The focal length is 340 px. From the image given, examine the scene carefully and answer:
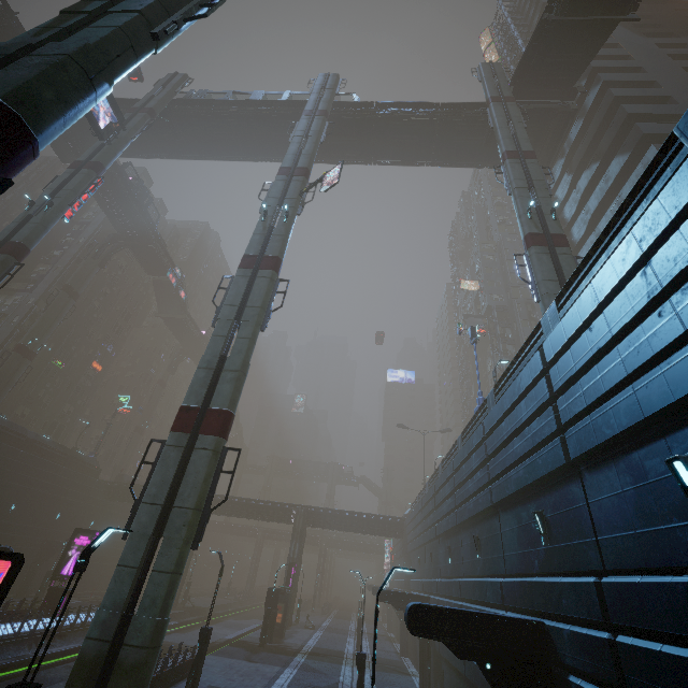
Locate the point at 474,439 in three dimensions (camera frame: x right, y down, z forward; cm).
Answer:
(629, 458, 1656)

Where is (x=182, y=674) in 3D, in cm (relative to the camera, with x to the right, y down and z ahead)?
(-830, 1697, 1766)

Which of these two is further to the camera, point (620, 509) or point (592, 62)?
point (592, 62)

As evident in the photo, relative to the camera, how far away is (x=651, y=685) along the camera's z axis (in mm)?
5766

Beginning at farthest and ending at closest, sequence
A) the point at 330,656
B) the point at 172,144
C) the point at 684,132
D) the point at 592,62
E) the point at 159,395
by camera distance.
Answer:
the point at 159,395
the point at 172,144
the point at 592,62
the point at 330,656
the point at 684,132

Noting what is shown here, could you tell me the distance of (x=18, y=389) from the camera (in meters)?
44.0

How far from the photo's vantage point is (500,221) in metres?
60.7

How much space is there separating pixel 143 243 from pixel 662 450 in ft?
189

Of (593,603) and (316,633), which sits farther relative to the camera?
(316,633)

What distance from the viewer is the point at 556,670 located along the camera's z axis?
28.2ft

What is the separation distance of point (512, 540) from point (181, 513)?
37.6 ft

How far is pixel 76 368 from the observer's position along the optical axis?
5266 cm

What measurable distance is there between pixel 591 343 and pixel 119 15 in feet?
41.8

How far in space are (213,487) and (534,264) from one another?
1812cm

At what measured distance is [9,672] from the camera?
1803 centimetres

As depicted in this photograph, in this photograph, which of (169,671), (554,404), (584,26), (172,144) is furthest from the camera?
(172,144)

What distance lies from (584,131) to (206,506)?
41.3 m

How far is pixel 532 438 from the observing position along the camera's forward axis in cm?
1067

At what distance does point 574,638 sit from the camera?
7.89 m

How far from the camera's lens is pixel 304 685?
64.3 feet

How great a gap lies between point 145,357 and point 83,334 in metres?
17.2

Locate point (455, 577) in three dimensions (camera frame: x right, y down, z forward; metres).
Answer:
(6.32, 13.28, 19.53)

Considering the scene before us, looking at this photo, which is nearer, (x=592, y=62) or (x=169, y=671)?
(x=169, y=671)
